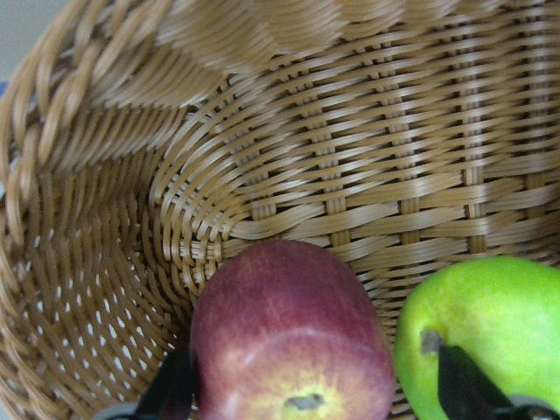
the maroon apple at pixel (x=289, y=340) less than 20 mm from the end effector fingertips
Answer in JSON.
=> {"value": false}
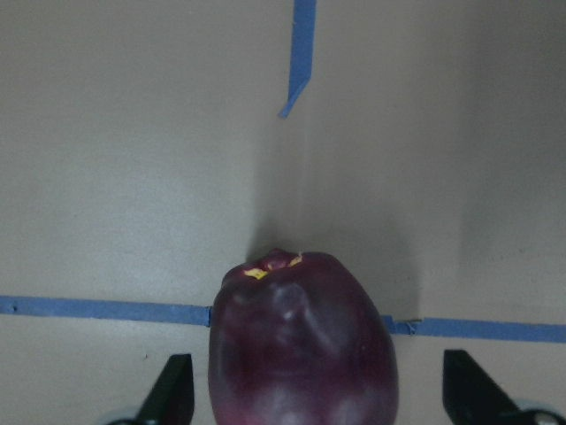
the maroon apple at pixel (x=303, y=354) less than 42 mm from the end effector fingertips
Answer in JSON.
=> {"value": true}
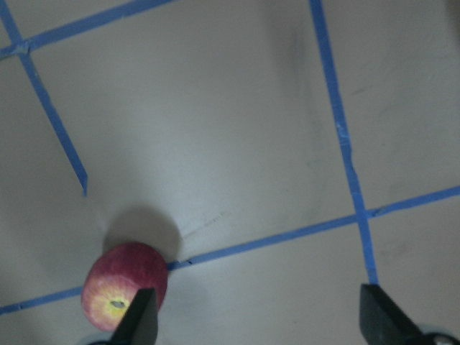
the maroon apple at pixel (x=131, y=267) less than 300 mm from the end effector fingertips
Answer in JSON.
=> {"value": true}
